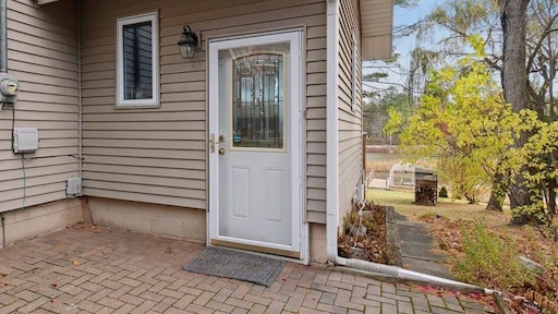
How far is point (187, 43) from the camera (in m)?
4.035
